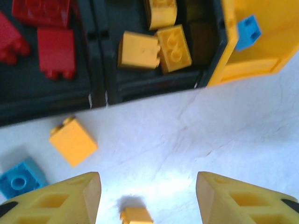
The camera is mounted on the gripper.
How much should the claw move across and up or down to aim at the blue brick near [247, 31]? 12.5 cm to the right, then 6.4 cm up.
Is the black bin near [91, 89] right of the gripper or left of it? Left.
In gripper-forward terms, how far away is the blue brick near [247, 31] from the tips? 17.8 cm.
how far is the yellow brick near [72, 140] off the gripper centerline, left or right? 7.5 cm to the left.
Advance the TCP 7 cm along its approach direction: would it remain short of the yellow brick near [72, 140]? Yep.
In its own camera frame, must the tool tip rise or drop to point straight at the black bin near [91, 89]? Up.
